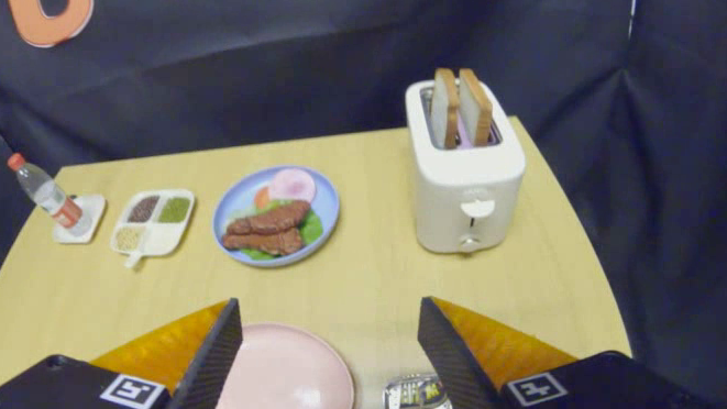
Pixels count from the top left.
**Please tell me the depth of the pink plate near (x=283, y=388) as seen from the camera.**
Around 0.356 m

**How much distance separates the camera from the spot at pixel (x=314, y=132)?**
Around 0.785 m

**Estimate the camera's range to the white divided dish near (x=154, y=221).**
Around 0.540 m

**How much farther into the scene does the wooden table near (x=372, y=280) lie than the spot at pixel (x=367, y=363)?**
Around 0.084 m

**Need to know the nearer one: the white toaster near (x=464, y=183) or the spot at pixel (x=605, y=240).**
The white toaster near (x=464, y=183)

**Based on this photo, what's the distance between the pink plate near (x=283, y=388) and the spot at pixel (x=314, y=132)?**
Around 0.616 m

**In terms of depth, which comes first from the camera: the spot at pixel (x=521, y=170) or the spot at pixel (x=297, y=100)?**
The spot at pixel (x=521, y=170)

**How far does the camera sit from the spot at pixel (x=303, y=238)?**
Around 0.505 m

